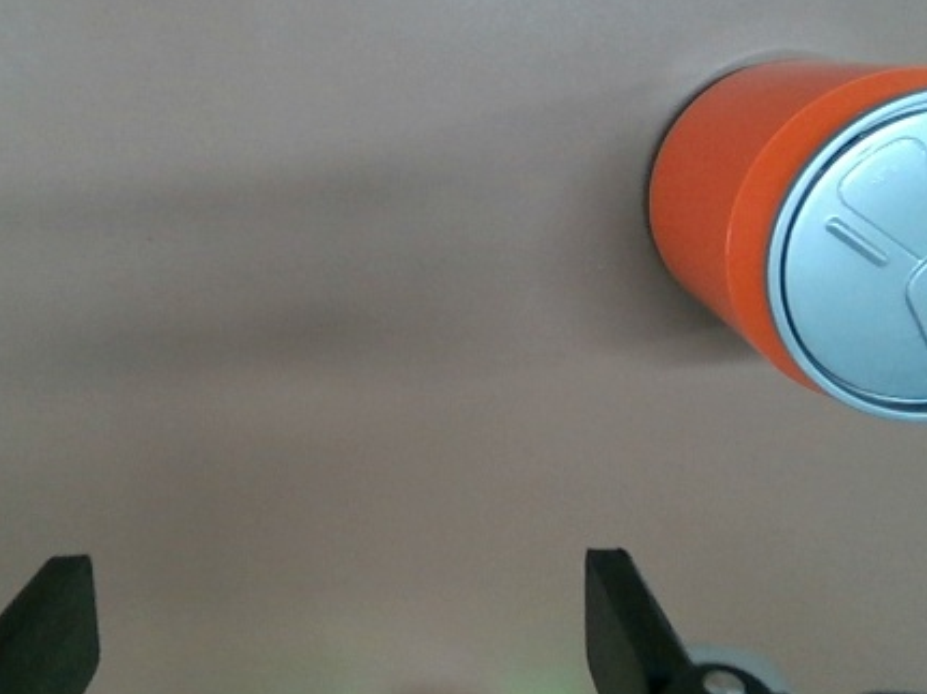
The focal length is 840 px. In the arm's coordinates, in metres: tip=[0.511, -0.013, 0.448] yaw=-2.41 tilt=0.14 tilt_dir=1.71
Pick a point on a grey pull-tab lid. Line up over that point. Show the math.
Grey pull-tab lid: at (923, 248)
Where the gripper would land: (424, 198)
Gap right in the image ≈ 0.243 m
Gap up in the image ≈ 0.007 m (measured parallel to the ground, though from here the point appears below the landing spot)
Image right, in the arm's axes = (cos(yaw), sin(yaw)) = (cos(-2.41), sin(-2.41)) = (-0.744, -0.668)
Image up, in the arm's axes = (-sin(yaw), cos(yaw)) = (0.668, -0.744)
Move = gap right × image right + gap up × image up = 0.243 × (-0.744, -0.668) + 0.007 × (0.668, -0.744) = (-0.176, -0.168) m
Target = tip + move = (0.511, -0.013) + (-0.176, -0.168) = (0.335, -0.181) m
Length of the move = √((-0.176)² + (-0.168)²) = 0.243 m
Lined up before moving (within 0.02 m)? 0.243 ≥ 0.02, so no
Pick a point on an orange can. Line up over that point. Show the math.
Orange can: at (872, 215)
Where the gripper would land: (424, 198)
Gap right in the image ≈ 0.218 m
Gap up in the image ≈ 0.023 m (measured parallel to the ground, though from here the point appears below the landing spot)
Image right, in the arm's axes = (cos(yaw), sin(yaw)) = (cos(-2.41), sin(-2.41)) = (-0.744, -0.668)
Image up, in the arm's axes = (-sin(yaw), cos(yaw)) = (0.668, -0.744)
Move = gap right × image right + gap up × image up = 0.218 × (-0.744, -0.668) + 0.023 × (0.668, -0.744) = (-0.147, -0.163) m
Target = tip + move = (0.511, -0.013) + (-0.147, -0.163) = (0.364, -0.176) m
Length of the move = √((-0.147)² + (-0.163)²) = 0.219 m
Lined up before moving (within 0.02 m)? 0.219 ≥ 0.02, so no
